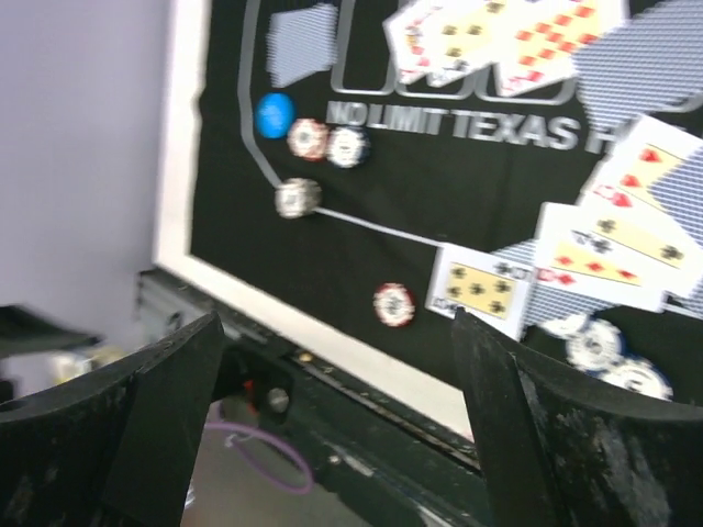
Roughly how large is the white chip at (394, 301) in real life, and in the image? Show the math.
Actual size ~ 4.1 cm
Edges: (394, 283), (394, 326)
Size in pixels = 326 - 283 = 43 px
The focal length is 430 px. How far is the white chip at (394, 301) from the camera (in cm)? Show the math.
Distance from the camera = focal length * actual size / size in pixels = 430 * 4.1 / 43 = 41.0 cm
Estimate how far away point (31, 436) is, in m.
0.062
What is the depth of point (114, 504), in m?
0.083
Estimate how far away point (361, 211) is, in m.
0.437
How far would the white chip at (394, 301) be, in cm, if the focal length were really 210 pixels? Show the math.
Distance from the camera = focal length * actual size / size in pixels = 210 * 4.1 / 43 = 20.0 cm
